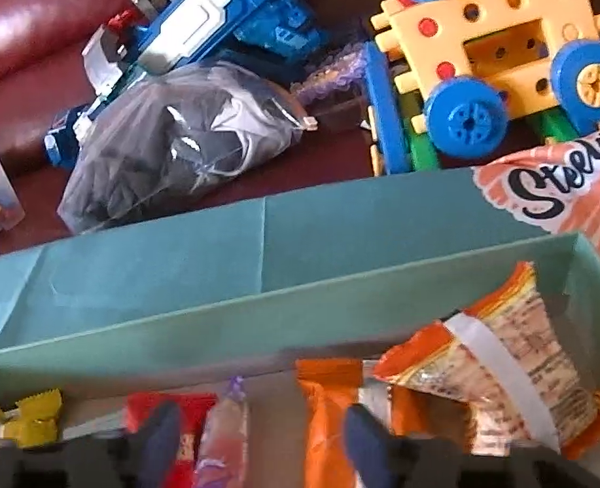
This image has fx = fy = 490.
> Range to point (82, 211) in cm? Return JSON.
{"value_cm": 47.1}
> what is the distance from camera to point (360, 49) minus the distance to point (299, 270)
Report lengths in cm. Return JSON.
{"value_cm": 24.5}
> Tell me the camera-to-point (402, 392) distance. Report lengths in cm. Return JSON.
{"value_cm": 20.0}
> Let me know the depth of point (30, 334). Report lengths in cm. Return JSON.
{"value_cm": 33.3}
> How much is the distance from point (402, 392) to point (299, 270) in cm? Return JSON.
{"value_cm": 12.6}
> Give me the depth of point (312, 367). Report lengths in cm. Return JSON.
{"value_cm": 22.9}
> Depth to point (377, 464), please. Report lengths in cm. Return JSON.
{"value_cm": 8.8}
